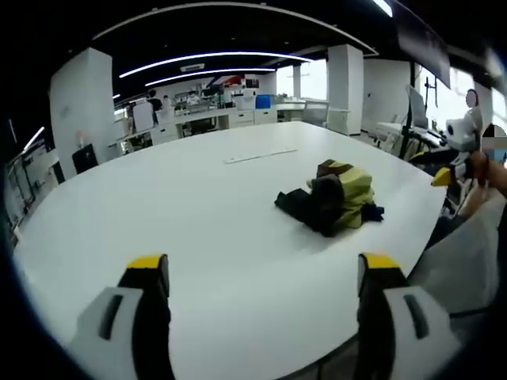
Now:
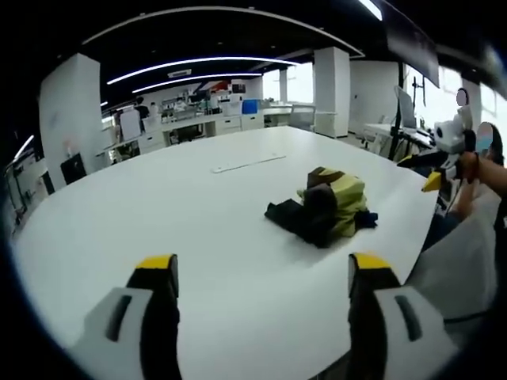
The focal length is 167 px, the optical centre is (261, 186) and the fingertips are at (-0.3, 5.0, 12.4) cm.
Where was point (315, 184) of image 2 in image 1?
[324, 174]
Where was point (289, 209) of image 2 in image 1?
[298, 197]
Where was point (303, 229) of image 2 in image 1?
[311, 217]
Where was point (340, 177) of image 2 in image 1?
[348, 170]
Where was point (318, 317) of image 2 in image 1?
[321, 304]
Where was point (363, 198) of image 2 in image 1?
[370, 191]
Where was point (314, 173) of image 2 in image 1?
[324, 165]
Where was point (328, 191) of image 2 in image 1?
[336, 182]
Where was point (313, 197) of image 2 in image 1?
[321, 186]
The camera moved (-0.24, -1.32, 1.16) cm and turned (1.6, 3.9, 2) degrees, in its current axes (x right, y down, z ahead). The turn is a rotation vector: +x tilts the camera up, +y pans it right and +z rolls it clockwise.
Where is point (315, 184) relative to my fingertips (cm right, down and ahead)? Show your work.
In image 1: (324, 174)
Lens distortion: small
Without the rotation = (324, 174) rotated by (-1.6, -3.9, -2) degrees = (311, 177)
Parallax in y = 177 − 184 = -7 px, too small to triangulate
Depth by eye ≈ 32.8 cm
Right of the camera ≈ 11.1 cm
Down from the camera ≈ -0.5 cm
From the fingertips = (right, down, depth) − fingertips = (11.1, -0.5, 32.8) − (-0.3, 5.0, 12.4) = (11.4, -5.5, 20.4) cm
Between the fingers? no
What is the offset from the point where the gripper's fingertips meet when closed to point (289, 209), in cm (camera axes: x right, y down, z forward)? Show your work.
In image 1: (298, 197)
Lens distortion: small
Without the rotation = (298, 197) rotated by (-1.6, -3.9, -2) degrees = (287, 200)
Parallax in y = 200 − 209 = -9 px, too small to triangulate
Depth by eye ≈ 30.4 cm
Right of the camera ≈ 5.3 cm
Down from the camera ≈ 4.2 cm
From the fingertips = (right, down, depth) − fingertips = (5.3, 4.2, 30.4) − (-0.3, 5.0, 12.4) = (5.6, -0.8, 18.0) cm
Between the fingers? no
